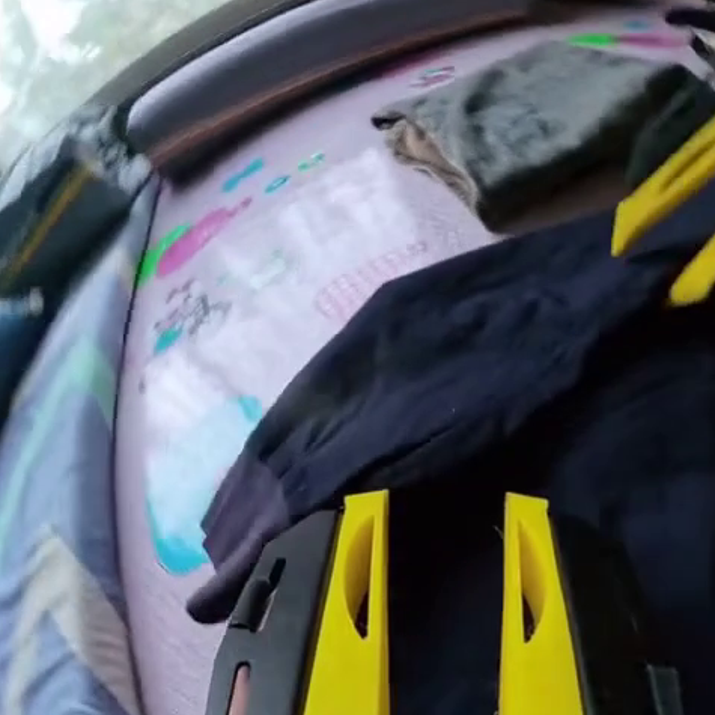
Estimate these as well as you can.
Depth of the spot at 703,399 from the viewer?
17.6 centimetres
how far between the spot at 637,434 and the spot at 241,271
47.2 centimetres
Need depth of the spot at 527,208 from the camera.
36.1 centimetres
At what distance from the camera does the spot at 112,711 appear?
22.0 centimetres
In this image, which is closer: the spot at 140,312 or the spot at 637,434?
the spot at 637,434
